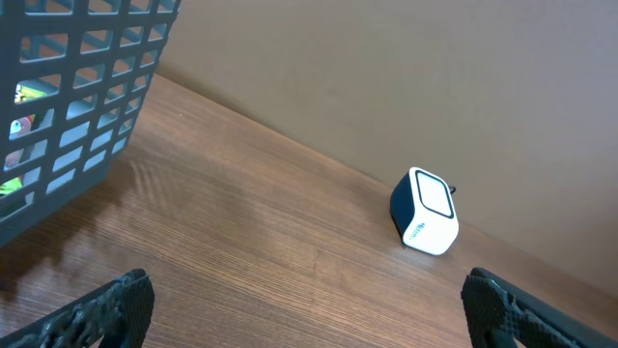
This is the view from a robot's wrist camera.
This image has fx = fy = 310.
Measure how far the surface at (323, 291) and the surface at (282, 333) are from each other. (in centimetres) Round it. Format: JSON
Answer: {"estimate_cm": 8}
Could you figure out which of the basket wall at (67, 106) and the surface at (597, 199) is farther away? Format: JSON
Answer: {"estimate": "surface at (597, 199)"}
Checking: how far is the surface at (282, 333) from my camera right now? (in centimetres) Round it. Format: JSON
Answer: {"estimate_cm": 28}
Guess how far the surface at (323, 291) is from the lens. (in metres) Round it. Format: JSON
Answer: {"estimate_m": 0.34}
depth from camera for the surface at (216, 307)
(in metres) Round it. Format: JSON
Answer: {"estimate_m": 0.27}
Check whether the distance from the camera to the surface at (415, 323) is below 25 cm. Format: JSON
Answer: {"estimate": false}
